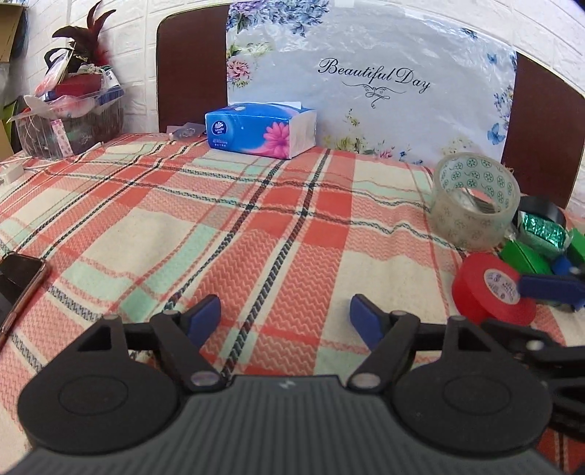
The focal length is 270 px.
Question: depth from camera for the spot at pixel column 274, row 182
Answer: Looking through the camera, the spot at pixel column 274, row 182 is about 11.2 inches away.

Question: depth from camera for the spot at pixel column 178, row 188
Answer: Looking through the camera, the spot at pixel column 178, row 188 is about 10.6 inches away.

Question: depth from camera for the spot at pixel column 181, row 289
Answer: Looking through the camera, the spot at pixel column 181, row 289 is about 6.2 inches away.

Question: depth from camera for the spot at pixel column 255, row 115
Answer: Looking through the camera, the spot at pixel column 255, row 115 is about 12.8 inches away.

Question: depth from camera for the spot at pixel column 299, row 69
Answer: Looking through the camera, the spot at pixel column 299, row 69 is about 14.4 inches away.

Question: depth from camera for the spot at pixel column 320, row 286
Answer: Looking through the camera, the spot at pixel column 320, row 286 is about 6.6 inches away.

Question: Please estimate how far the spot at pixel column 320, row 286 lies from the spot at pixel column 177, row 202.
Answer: The segment joining the spot at pixel column 320, row 286 and the spot at pixel column 177, row 202 has a length of 6.3 inches.

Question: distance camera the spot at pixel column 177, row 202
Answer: The distance from the camera to the spot at pixel column 177, row 202 comes out to 9.7 inches.

